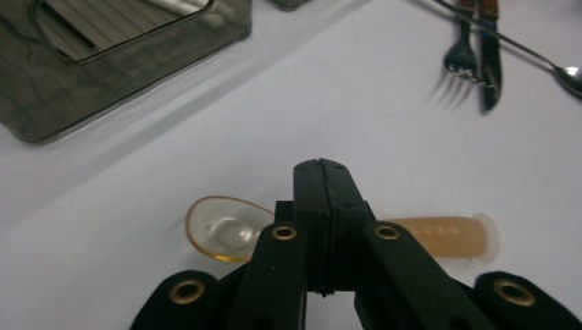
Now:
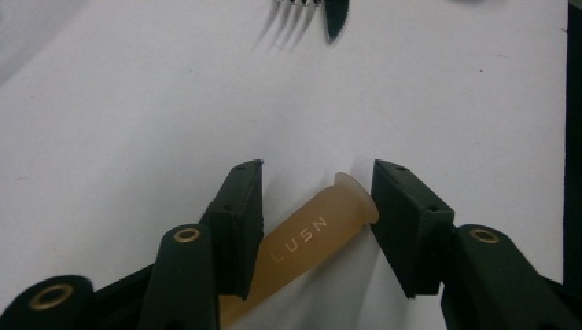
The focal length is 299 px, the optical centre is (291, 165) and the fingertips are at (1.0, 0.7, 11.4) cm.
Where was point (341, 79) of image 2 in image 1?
[490, 142]
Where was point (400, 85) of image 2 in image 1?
[538, 160]
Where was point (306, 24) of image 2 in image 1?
[466, 94]
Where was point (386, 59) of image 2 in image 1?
[528, 138]
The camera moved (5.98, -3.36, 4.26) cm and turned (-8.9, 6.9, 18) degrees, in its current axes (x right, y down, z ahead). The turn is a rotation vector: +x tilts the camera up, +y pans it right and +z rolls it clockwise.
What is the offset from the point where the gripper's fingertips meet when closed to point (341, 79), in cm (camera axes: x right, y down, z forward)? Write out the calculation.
Same point in image 1: (490, 142)
Lens distortion: small
With the camera's turn undone = (490, 142) rotated by (8.9, -6.9, -18) degrees = (426, 44)
Disparity in x = 426 - 341 = 85 px
Pixels from centre = 426 - 291 = 135 px
Depth = (focal length × move right - pixels from centre × move ahead) / disparity = (299 × 5.98 - 135 × 4.26) / 85 = (1788.02 - 575.1) / 85 = 1212.92 / 85 = 14.3 cm
Right of the camera = (x - centre x) × depth / focal length = (341 - 291) × 14.3 / 299 = 2.4 cm
Down from the camera = (y - centre y) × depth / focal length = (79 - 165) × 14.3 / 299 = -4.1 cm
From the fingertips = (right, down, depth) - fingertips = (2.4, -4.1, 14.3) - (1.0, 0.7, 11.4) = (1.4, -4.8, 2.9) cm
Between the fingers? no
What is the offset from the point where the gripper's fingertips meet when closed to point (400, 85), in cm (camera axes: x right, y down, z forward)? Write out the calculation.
Same point in image 1: (538, 160)
Lens distortion: small
With the camera's turn undone = (538, 160) rotated by (8.9, -6.9, -18) degrees = (470, 49)
Disparity in x = 470 - 400 = 70 px
Pixels from centre = 470 - 291 = 179 px
Depth = (focal length × move right - pixels from centre × move ahead) / disparity = (299 × 5.98 - 179 × 4.26) / 70 = (1788.02 - 762.54) / 70 = 1025.48 / 70 = 14.6 cm
Right of the camera = (x - centre x) × depth / focal length = (400 - 291) × 14.6 / 299 = 5.3 cm
Down from the camera = (y - centre y) × depth / focal length = (85 - 165) × 14.6 / 299 = -3.9 cm
From the fingertips = (right, down, depth) - fingertips = (5.3, -3.9, 14.6) - (1.0, 0.7, 11.4) = (4.3, -4.6, 3.2) cm
Between the fingers? no
